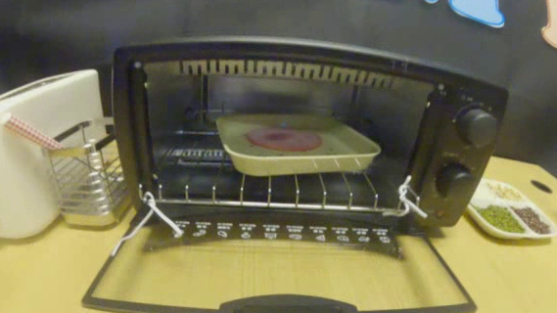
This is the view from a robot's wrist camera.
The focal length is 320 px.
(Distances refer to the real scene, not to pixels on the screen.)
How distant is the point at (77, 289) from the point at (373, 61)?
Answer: Around 33.4 centimetres, point to point.
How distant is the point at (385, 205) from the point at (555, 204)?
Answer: Around 42.9 centimetres, point to point.
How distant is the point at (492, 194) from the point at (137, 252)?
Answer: Around 48.1 centimetres, point to point.
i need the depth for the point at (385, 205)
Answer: 29.0 centimetres or so.
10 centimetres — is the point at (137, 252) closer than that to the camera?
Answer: No.
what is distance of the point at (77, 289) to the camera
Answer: 22.1 centimetres from the camera.
